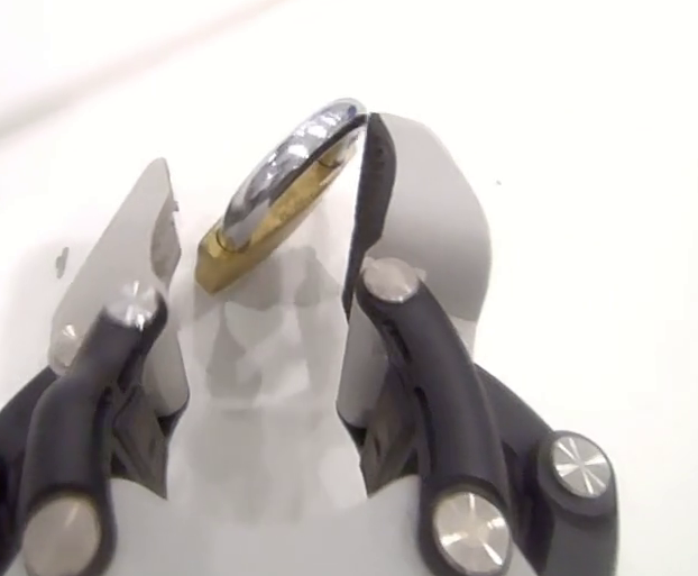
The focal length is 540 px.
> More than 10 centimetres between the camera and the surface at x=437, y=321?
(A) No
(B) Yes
(A)
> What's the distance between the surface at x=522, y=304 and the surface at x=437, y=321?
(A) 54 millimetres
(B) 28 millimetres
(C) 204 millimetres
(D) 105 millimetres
(D)
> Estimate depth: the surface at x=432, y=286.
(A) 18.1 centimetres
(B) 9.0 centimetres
(B)
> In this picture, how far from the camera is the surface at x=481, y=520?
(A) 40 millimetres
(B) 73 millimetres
(B)
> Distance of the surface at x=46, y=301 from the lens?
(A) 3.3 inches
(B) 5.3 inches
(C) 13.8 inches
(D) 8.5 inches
(B)
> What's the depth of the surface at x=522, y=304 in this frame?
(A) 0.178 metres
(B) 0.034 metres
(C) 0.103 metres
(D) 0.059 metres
(A)
